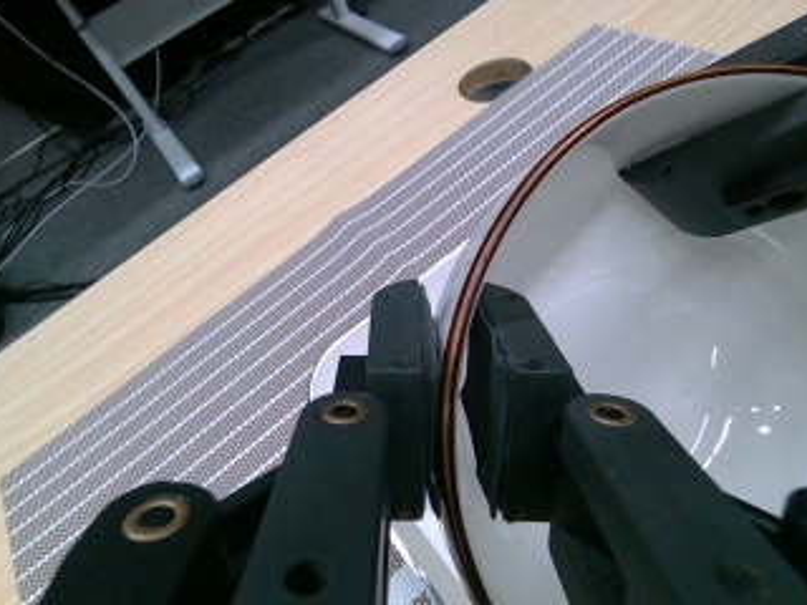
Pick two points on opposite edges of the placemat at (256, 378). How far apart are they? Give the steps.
Physical size: about 44.4 cm
Edge pixels: (16, 567), (680, 48)
Size in pixels = sqrt((680 - 16)^2 + (567 - 48)^2) = 843 px
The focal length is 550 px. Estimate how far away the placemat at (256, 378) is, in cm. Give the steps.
Distance from the camera = focal length * physical size / size in pixels = 550 * 44.4 / 843 = 29.0 cm
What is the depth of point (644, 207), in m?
0.118
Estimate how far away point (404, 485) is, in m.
0.077
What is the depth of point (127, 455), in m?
0.265
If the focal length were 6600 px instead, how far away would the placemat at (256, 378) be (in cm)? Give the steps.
Distance from the camera = focal length * physical size / size in pixels = 6600 * 44.4 / 843 = 347.6 cm
